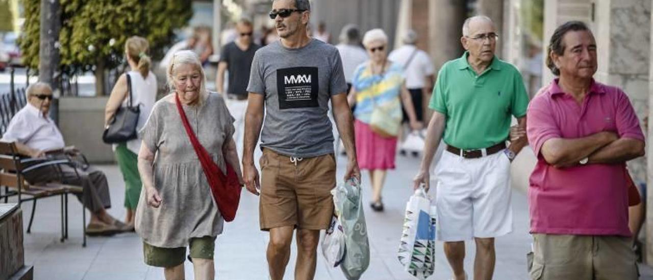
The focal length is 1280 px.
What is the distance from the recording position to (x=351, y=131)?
718 centimetres

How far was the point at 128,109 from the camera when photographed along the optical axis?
10125 mm

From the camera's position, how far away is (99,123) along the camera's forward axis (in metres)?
15.4

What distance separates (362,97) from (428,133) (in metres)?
4.57

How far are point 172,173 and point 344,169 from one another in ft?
27.5

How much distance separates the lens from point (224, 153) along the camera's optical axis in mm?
7137

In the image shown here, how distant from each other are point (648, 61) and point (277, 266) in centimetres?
437

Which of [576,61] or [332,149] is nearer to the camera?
[576,61]

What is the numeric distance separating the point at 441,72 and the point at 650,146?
1.96 m

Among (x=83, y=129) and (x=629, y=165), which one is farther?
(x=83, y=129)

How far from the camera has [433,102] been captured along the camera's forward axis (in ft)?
25.2

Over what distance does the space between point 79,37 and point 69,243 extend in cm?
519

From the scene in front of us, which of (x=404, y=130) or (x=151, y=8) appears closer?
(x=151, y=8)

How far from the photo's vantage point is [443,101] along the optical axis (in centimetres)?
759

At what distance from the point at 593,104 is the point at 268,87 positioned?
7.17 feet

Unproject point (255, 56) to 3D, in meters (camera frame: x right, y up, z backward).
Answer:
(-0.39, 0.46, -7.05)

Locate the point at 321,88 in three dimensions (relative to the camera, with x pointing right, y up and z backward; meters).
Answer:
(-0.03, 0.28, -7.02)

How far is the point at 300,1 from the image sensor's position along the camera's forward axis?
7.01 metres

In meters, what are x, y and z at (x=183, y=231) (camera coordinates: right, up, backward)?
(-0.78, -0.50, -7.00)

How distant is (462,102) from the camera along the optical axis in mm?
7465

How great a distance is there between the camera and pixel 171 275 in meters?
7.22

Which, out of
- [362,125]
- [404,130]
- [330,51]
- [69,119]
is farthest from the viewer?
[404,130]

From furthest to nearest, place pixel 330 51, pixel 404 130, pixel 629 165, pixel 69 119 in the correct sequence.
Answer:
pixel 404 130 > pixel 69 119 > pixel 629 165 > pixel 330 51
